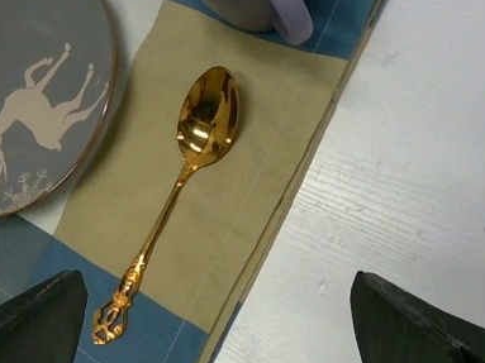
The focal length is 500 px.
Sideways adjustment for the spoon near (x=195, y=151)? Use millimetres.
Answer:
left 14
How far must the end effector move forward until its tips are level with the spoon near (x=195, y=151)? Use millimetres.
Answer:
163
